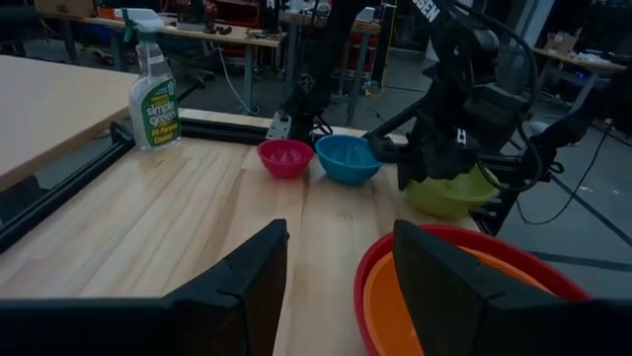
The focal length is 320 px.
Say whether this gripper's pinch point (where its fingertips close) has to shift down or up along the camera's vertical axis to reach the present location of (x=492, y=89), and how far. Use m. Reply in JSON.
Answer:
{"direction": "up", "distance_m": 0.140}

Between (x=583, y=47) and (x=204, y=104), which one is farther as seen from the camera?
(x=583, y=47)

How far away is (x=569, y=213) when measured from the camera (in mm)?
2440

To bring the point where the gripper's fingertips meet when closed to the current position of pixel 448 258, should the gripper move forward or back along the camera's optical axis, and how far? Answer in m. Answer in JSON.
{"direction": "back", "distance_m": 0.033}

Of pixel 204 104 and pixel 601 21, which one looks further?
pixel 601 21

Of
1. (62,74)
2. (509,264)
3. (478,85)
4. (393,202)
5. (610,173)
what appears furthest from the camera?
(610,173)

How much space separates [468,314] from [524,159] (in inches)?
35.58

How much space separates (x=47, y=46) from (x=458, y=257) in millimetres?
4813

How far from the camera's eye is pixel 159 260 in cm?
44.4

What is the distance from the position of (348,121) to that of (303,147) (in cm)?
269.9

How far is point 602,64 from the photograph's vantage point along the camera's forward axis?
151.49 inches

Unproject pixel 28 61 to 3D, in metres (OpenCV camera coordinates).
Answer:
(-0.921, -0.378, 1.004)

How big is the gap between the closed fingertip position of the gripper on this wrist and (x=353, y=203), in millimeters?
522

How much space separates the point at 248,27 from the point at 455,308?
3477 millimetres

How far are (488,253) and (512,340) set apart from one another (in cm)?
39.7

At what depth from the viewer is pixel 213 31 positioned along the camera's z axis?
2.721 m

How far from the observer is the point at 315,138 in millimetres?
814

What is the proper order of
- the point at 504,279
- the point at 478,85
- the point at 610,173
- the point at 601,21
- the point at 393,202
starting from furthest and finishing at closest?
the point at 601,21
the point at 610,173
the point at 393,202
the point at 478,85
the point at 504,279

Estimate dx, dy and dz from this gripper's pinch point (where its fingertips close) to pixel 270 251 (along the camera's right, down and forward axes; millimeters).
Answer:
(-22, -2, -31)

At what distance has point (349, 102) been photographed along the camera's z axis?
378.8 centimetres

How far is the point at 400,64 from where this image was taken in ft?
17.791

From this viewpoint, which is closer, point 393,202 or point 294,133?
point 393,202

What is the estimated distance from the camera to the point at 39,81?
86.5cm

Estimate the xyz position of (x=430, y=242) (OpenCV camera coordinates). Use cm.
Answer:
(3.0, 1.7, 8.7)

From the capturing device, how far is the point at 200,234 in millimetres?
500

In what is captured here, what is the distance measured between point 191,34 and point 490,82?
2.713 m

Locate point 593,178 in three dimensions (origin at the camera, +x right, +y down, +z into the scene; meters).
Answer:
(2.583, -0.026, 2.963)
